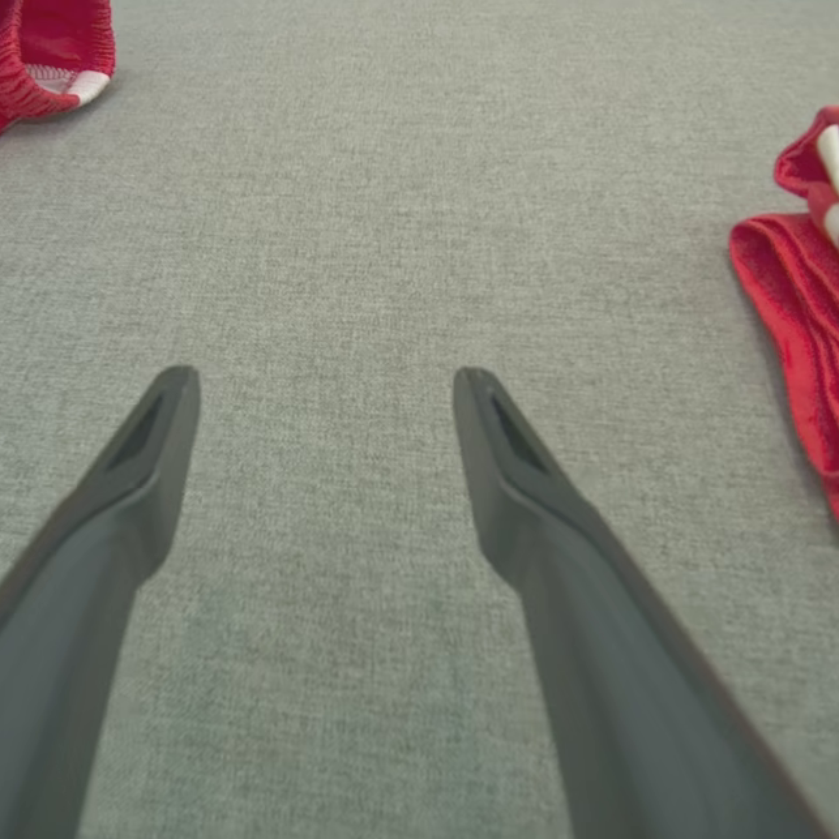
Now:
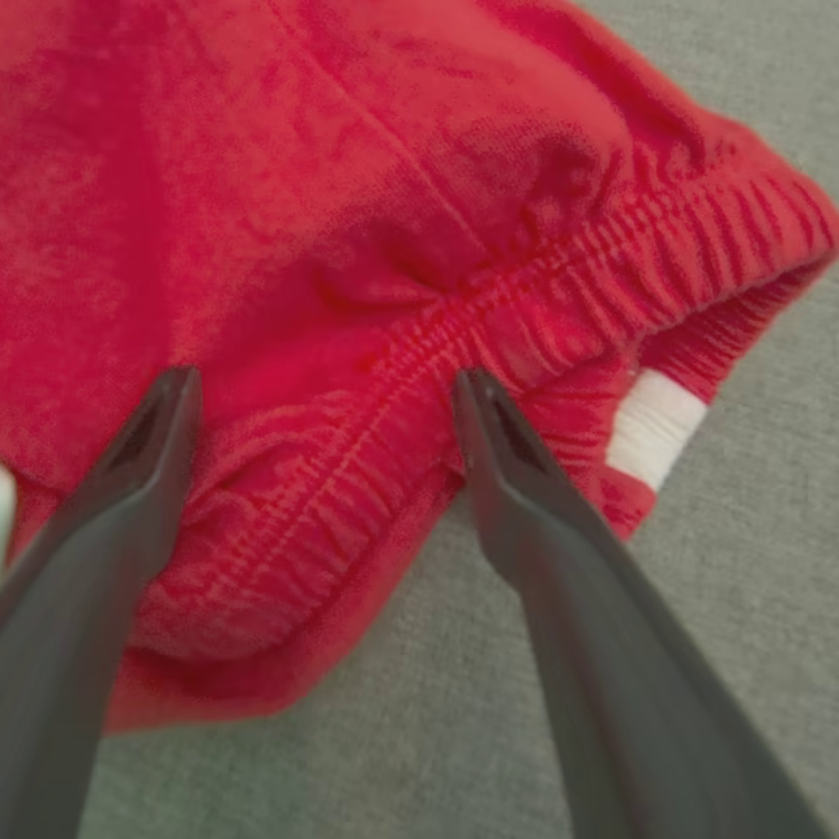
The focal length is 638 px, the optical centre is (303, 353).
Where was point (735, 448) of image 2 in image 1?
[140, 93]
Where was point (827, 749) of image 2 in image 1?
[154, 150]
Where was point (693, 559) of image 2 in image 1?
[111, 120]
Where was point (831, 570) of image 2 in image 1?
[171, 112]
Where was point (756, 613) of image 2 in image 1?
[134, 127]
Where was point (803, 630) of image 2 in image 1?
[153, 127]
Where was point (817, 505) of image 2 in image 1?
[171, 99]
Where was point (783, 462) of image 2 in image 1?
[160, 92]
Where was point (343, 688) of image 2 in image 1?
out of view
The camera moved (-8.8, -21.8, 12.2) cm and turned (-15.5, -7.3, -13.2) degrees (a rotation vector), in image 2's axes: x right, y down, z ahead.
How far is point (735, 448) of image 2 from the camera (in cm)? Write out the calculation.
In image 1: (140, 93)
Lens distortion: small
Corrected for the turn = (140, 93) rotated by (15.5, 7.3, 13.2) degrees = (298, -158)
Shift in y = -158 - 448 = -606 px
Pixels from centre = -158 - 353 = -511 px
Depth = (focal length · move down - pixels from centre · move ahead) / shift = (638 · (-21.8) - (-511) · 12.2) / (-606) = (-13908.4 - (-6234.2)) / (-606) = -7674.2 / (-606) = 12.7 cm
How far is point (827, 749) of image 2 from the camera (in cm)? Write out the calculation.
In image 1: (154, 150)
Lens distortion: too large to triangulate
Estimated depth ≈ 10.1 cm
